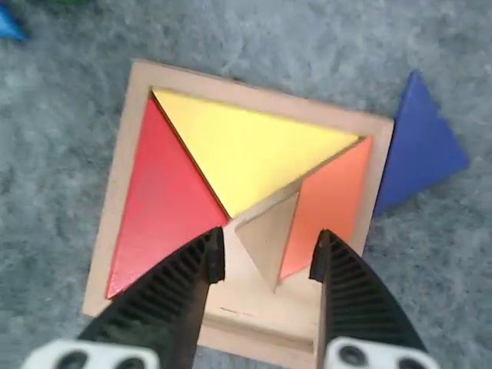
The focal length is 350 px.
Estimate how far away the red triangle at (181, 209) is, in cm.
16.6
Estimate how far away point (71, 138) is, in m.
0.174
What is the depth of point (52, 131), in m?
0.174
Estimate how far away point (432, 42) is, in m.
0.161
